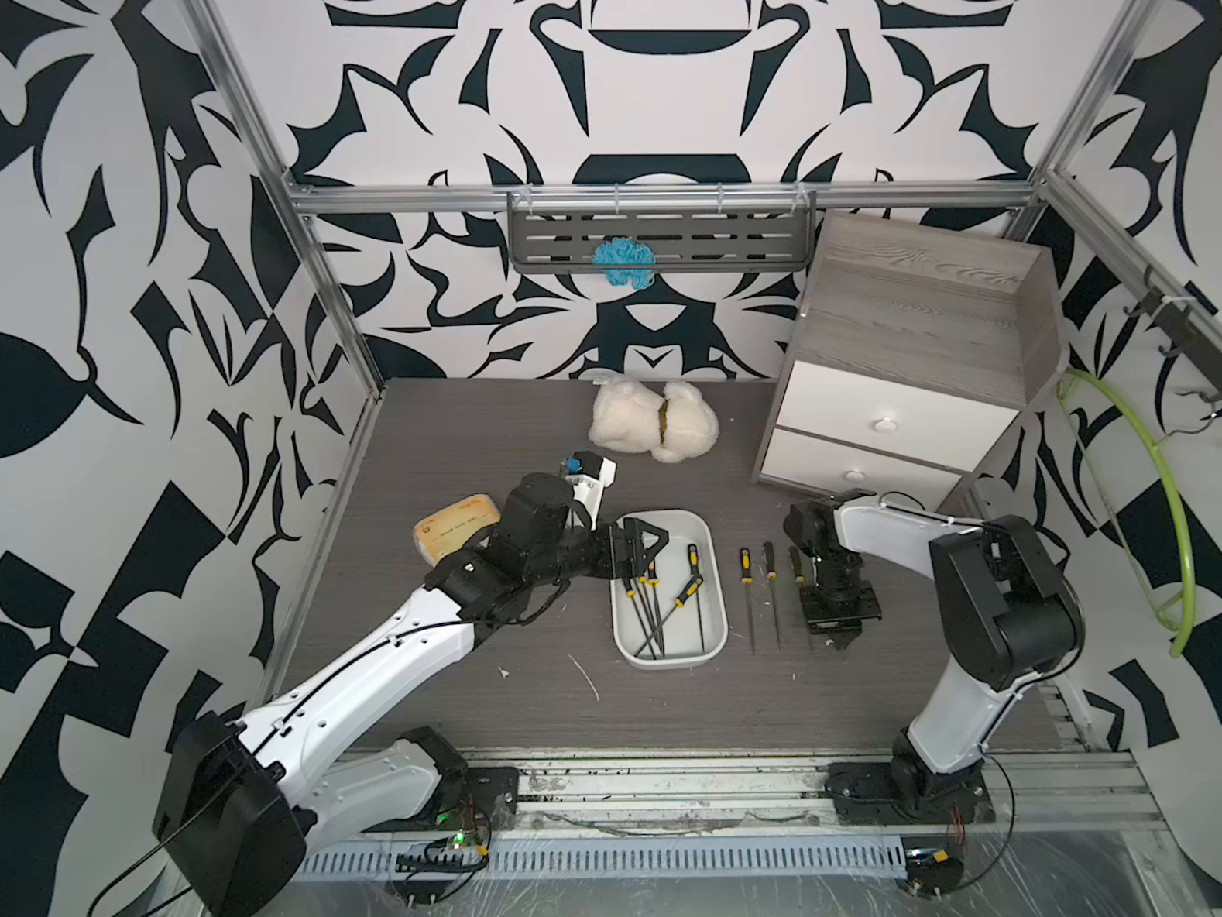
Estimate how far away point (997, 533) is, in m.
0.547
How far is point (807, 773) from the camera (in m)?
0.776
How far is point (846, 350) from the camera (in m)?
0.824
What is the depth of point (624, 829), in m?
0.736
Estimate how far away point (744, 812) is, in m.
0.745
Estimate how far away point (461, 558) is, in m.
0.586
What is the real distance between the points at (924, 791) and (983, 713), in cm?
17.4
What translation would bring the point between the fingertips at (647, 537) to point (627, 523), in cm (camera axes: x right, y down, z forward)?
-2.5, -3.0, -8.0
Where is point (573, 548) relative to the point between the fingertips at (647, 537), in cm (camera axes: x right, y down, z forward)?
-8.5, -0.6, -11.1
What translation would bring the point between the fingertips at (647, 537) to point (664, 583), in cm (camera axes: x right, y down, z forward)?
3.3, 10.4, 18.7
